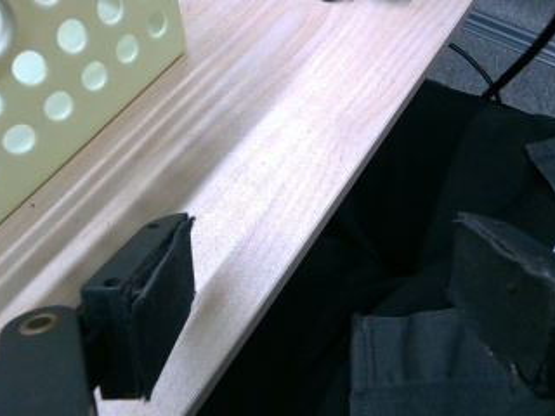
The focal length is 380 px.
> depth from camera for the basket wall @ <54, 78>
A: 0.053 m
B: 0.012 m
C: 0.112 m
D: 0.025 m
C
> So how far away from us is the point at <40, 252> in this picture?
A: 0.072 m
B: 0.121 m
B
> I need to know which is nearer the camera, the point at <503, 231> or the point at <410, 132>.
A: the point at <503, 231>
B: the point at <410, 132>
A
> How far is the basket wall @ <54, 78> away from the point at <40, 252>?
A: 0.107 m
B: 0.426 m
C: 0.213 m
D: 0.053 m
D
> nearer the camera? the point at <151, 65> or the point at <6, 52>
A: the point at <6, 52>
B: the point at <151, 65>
A
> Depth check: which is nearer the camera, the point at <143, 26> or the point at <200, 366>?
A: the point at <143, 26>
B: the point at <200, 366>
B
